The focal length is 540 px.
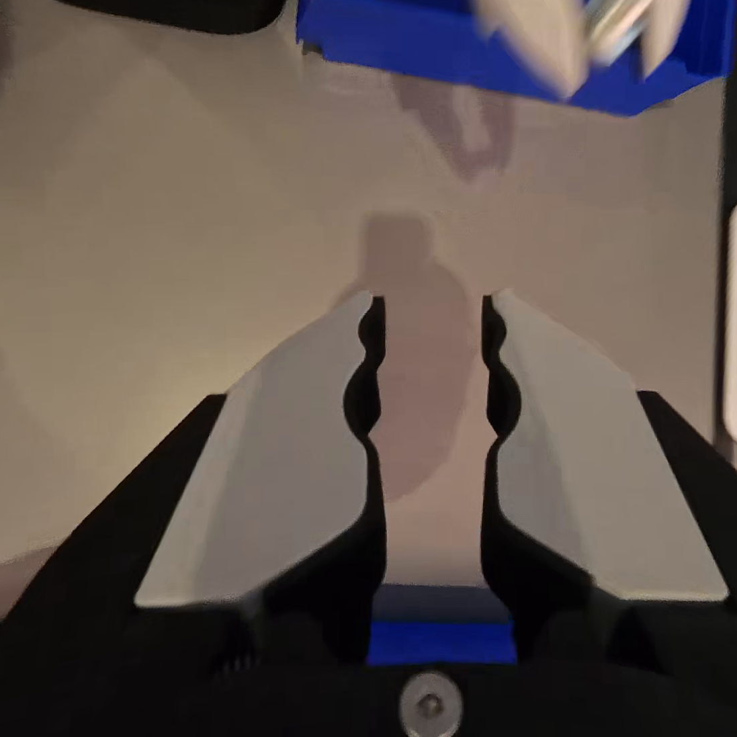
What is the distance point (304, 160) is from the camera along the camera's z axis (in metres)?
0.405

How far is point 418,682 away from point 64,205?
42.1 cm

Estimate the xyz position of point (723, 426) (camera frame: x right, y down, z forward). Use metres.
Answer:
(0.317, 0.050, 0.447)

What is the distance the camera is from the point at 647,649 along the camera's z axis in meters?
0.058

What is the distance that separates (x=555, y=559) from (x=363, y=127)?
1.317 feet

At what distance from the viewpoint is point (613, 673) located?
0.171ft

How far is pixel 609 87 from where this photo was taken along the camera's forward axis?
0.373 m

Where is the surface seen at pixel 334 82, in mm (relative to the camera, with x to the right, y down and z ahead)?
(-23, -220, 405)

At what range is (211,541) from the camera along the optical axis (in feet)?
0.246

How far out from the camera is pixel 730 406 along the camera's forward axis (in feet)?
1.439

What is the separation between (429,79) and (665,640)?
440 mm

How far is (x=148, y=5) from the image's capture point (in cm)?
38.0

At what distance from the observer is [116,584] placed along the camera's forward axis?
72 mm

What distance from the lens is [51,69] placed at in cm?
38.8

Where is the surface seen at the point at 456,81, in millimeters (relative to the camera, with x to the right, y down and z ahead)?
(72, -229, 407)
